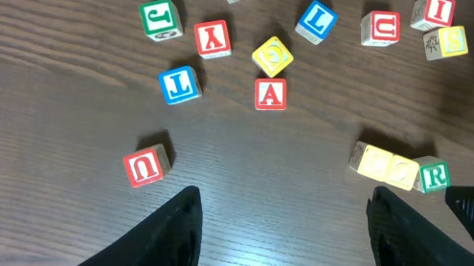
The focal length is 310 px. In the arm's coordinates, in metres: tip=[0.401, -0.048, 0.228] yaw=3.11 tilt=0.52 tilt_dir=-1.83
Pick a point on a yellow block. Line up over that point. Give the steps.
Yellow block: pixel (273, 56)
Going straight down, the gripper lands at: (252, 135)
Offset right in the picture ≈ 0.017 m
Offset up in the picture ≈ 0.080 m
Picture right, in the arm's axes = (cos(yaw), sin(yaw)) = (cos(3.11), sin(3.11)) = (-1.000, 0.032)
Picture up, in the arm's axes = (-sin(yaw), cos(yaw)) = (-0.032, -1.000)
Move = offset right · picture right + offset up · picture up = 0.017 · (-1.000, 0.032) + 0.080 · (-0.032, -1.000) = (-0.020, -0.079) m
Target = tip + move = (0.401, -0.048) + (-0.020, -0.079) = (0.381, -0.127) m
Length of the move = √((-0.020)² + (-0.079)²) = 0.081 m
Lined up before moving (within 0.02 m)? 0.081 ≥ 0.02, so no
